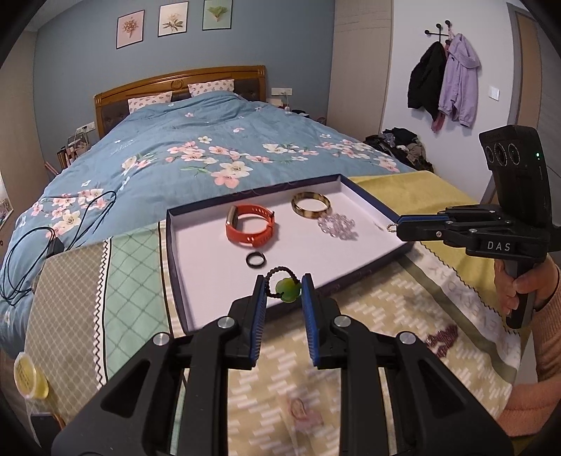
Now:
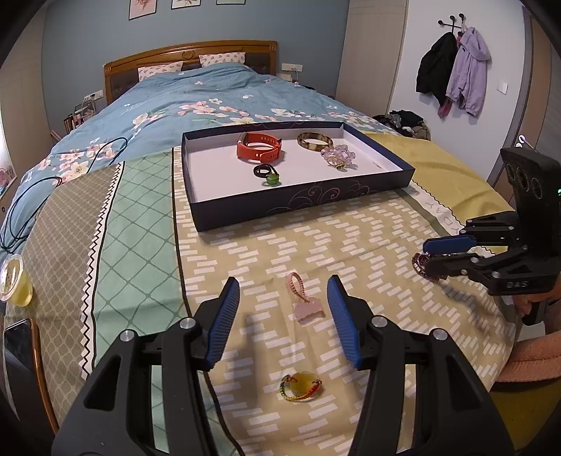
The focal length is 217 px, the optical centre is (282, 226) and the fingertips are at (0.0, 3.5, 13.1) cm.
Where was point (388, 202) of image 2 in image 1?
[391, 281]
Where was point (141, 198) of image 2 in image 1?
[132, 295]
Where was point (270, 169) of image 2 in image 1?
[264, 257]
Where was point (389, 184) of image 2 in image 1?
[392, 258]
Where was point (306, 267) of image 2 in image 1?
[306, 381]
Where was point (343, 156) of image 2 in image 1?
[342, 227]
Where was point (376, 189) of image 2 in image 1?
[378, 268]
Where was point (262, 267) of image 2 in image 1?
[263, 384]
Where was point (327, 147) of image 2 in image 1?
[324, 214]
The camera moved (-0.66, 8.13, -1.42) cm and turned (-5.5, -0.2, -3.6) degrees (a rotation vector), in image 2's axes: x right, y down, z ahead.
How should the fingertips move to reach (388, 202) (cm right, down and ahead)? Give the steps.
In image 1: (391, 281)
Lens distortion: too large to triangulate
Depth ~ 25.1 cm
Right of the camera ~ 13.4 cm
Down from the camera ~ -3.0 cm
From the fingertips = (right, down, depth) - fingertips = (13.4, -3.0, 25.1) - (0.0, 3.5, 13.1) = (13.4, -6.5, 12.0) cm
Between the fingers? no
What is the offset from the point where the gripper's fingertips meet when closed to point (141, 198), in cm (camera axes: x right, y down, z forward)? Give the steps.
In image 1: (132, 295)
Lens distortion: too large to triangulate
Depth ~ 21.3 cm
Right of the camera ~ -16.6 cm
Down from the camera ~ -3.3 cm
From the fingertips = (right, down, depth) - fingertips = (-16.6, -3.3, 21.3) - (0.0, 3.5, 13.1) = (-16.6, -6.8, 8.2) cm
Between the fingers? no
